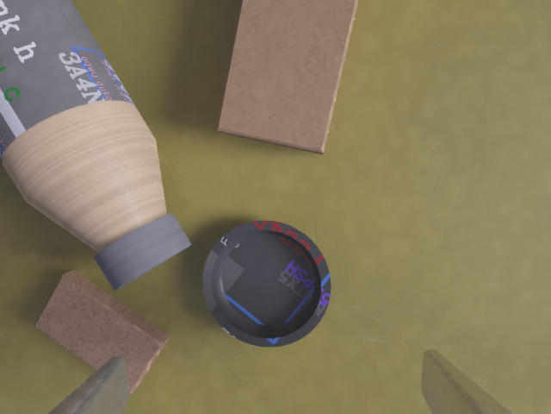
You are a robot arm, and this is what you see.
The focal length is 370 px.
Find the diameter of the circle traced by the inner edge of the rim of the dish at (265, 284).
about 4.3 cm
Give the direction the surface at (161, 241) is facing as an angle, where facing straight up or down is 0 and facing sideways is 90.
about 53 degrees
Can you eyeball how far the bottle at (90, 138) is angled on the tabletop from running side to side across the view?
about 59 degrees
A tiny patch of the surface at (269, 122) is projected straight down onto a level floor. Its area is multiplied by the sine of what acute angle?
about 90 degrees
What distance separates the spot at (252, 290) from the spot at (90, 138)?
about 8.1 cm
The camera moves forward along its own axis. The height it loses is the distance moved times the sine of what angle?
about 81 degrees
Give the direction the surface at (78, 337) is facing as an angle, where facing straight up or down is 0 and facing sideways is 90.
about 0 degrees
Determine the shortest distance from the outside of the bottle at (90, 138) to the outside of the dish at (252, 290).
about 0.9 cm
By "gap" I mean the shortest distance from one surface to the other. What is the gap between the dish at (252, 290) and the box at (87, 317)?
about 2.5 cm
